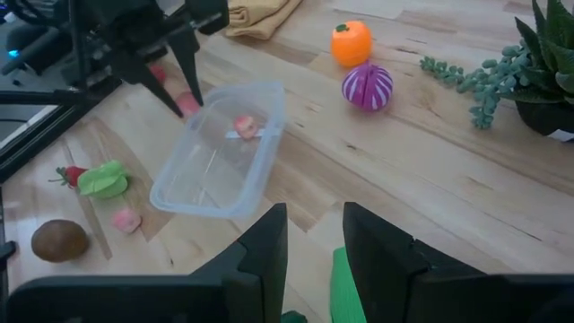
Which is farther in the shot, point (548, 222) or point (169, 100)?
point (169, 100)

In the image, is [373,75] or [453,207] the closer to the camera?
[453,207]

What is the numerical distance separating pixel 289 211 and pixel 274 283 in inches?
9.09

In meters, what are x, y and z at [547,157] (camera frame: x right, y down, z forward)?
(0.217, -0.005, 0.242)

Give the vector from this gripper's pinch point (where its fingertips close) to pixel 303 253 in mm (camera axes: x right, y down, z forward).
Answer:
(4, 65, 162)

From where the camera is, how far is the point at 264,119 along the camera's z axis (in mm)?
388

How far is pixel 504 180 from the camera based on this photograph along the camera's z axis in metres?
0.244

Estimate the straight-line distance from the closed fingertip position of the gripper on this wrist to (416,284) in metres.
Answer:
0.055

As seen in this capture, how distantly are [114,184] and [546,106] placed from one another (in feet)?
1.531

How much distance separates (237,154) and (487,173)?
26.9 centimetres

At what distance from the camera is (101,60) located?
0.295m

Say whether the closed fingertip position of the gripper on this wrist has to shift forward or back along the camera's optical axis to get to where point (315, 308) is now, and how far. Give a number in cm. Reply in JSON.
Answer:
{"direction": "forward", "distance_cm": 13.2}

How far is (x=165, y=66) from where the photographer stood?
23.06 inches

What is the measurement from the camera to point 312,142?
34.1cm

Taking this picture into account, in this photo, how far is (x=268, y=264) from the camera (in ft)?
0.206

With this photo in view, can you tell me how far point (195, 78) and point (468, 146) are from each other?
289 millimetres

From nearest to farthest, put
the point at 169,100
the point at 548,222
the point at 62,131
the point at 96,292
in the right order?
the point at 96,292 < the point at 548,222 < the point at 169,100 < the point at 62,131

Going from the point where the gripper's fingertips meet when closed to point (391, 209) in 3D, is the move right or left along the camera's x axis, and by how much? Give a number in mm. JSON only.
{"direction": "right", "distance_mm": 83}

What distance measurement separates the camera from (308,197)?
0.991ft

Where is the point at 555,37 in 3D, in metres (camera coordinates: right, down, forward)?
(0.174, -0.082, 0.189)

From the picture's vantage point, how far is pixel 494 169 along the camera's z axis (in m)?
0.252

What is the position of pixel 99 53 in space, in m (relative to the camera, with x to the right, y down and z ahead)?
(-0.190, -0.110, 0.290)

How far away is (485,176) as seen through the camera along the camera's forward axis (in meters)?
0.251

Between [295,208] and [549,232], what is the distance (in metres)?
0.205

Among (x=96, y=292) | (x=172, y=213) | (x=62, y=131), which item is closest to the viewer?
(x=96, y=292)

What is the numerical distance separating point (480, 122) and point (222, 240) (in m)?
0.280

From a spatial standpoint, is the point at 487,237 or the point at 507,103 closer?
the point at 487,237
